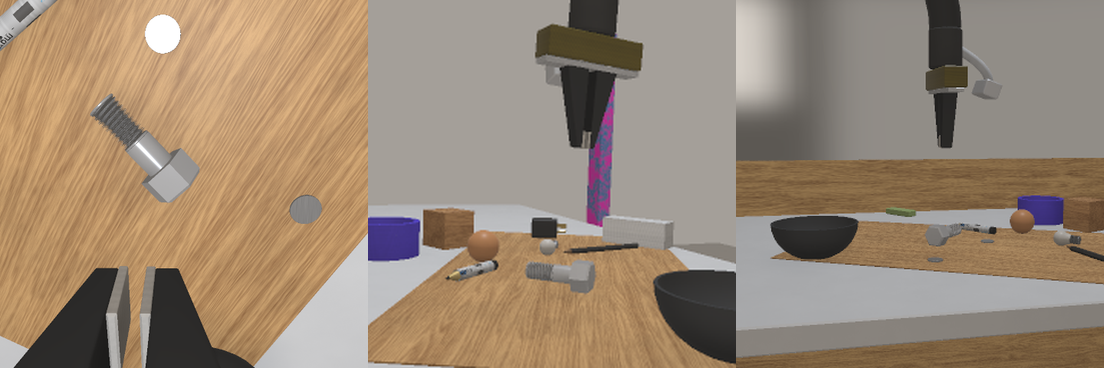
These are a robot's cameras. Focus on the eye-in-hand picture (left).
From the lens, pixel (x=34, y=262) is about two hundred sixty-eight millimetres away.
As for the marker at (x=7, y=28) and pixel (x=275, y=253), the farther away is pixel (x=275, y=253).
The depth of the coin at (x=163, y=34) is two hundred ten millimetres.
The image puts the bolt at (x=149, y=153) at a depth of two hundred eleven millimetres.
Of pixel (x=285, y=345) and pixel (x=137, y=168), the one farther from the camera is pixel (x=285, y=345).
